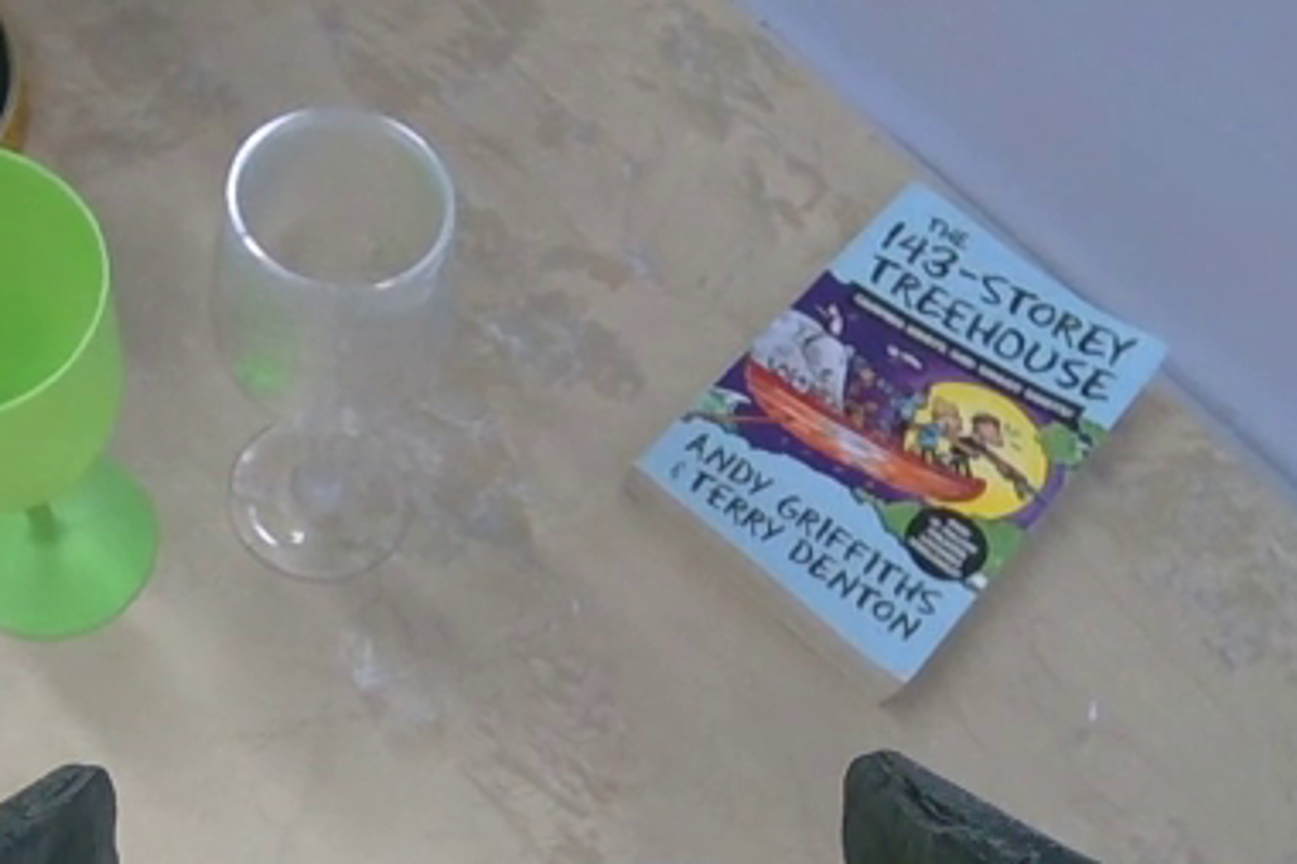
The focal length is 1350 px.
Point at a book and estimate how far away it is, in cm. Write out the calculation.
Position in the image: (899, 428)
Endpoints: (776, 321), (1036, 521)
Span in the image = sqrt((1036 - 776)**2 + (521 - 321)**2) = 328 px
Physical span ~ 12.8 cm
Distance = focal length * physical span / span in the image = 1350 * 12.8 / 328 = 52.7 cm
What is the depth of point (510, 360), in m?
0.540
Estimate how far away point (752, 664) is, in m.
0.508
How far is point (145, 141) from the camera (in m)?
0.554
